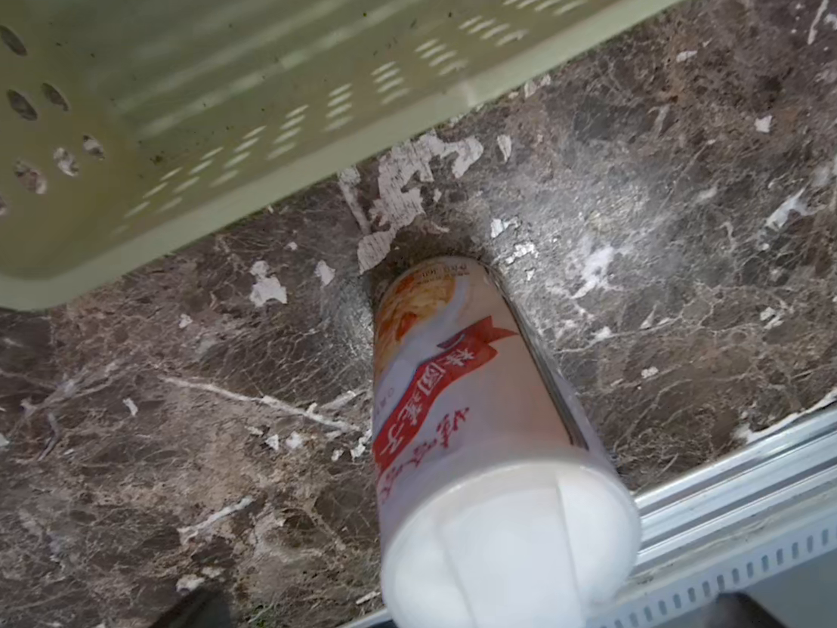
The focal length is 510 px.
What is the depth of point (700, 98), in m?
0.201
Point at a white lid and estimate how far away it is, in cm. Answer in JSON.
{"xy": [511, 556], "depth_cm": 11.9}
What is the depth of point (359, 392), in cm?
23.7
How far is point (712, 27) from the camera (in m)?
0.189
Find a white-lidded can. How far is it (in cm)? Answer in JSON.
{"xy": [506, 506], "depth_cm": 11.4}
